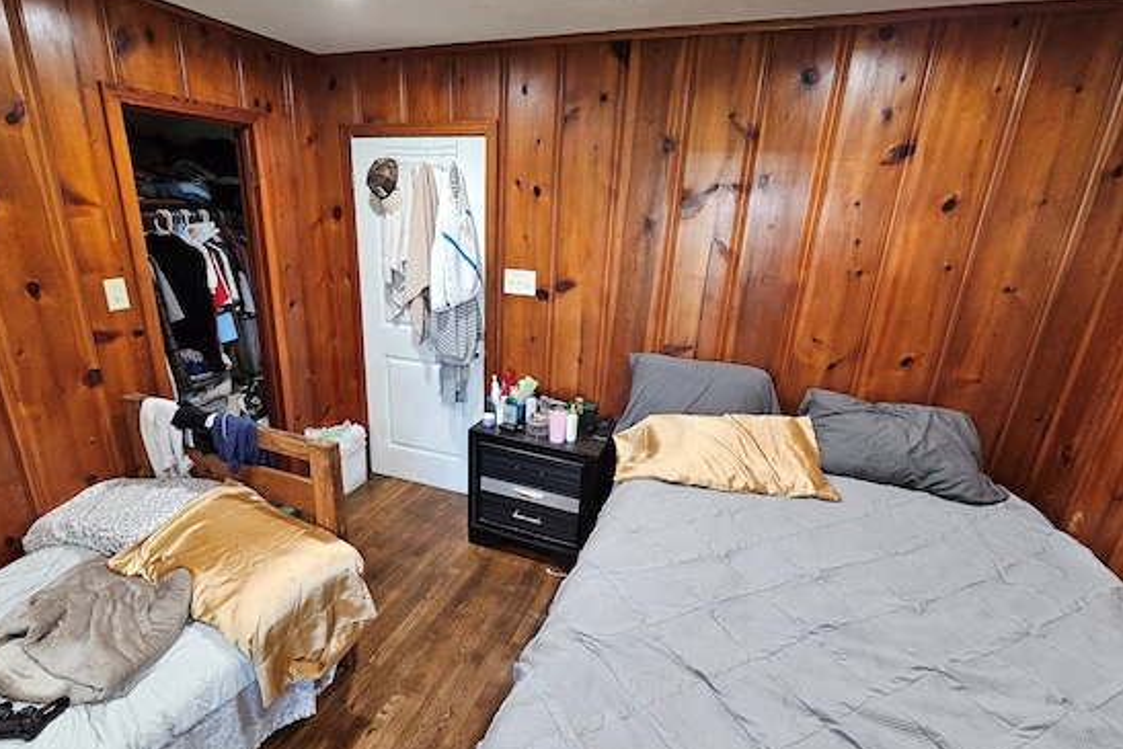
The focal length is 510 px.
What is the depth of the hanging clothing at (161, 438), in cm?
191.9
